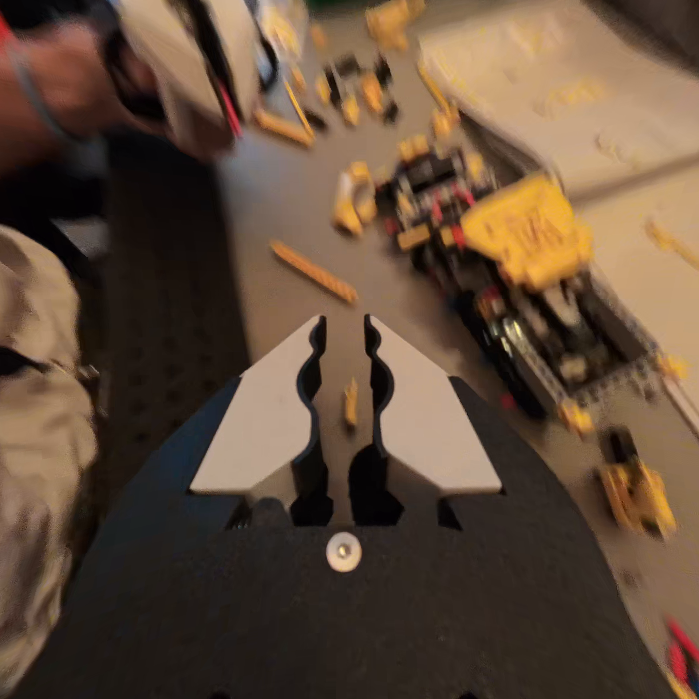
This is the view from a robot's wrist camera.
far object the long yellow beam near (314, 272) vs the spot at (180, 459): the long yellow beam near (314, 272)
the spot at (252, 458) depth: 2.7 in
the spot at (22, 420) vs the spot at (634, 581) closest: the spot at (634, 581)
